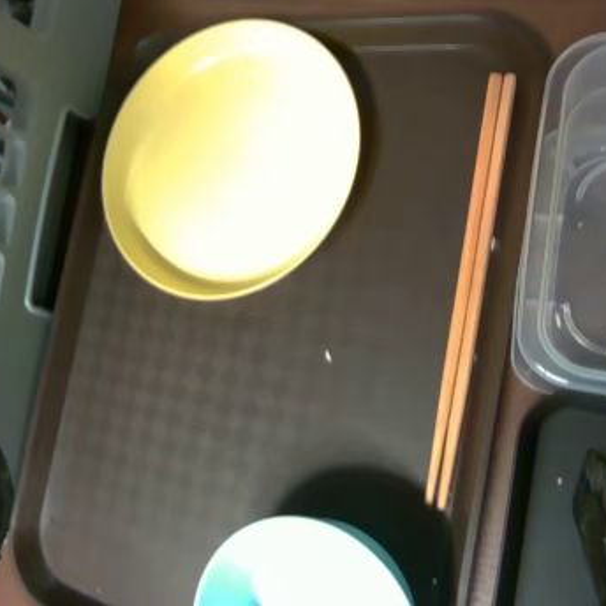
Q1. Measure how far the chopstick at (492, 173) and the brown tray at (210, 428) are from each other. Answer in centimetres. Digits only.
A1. 22.7

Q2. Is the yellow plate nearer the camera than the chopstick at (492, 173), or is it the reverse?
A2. chopstick

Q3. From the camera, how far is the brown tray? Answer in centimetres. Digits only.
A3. 36.1

